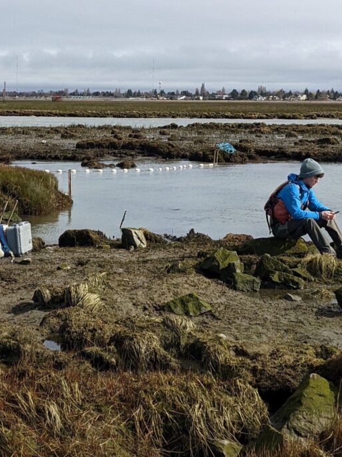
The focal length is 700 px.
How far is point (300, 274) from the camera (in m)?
10.539
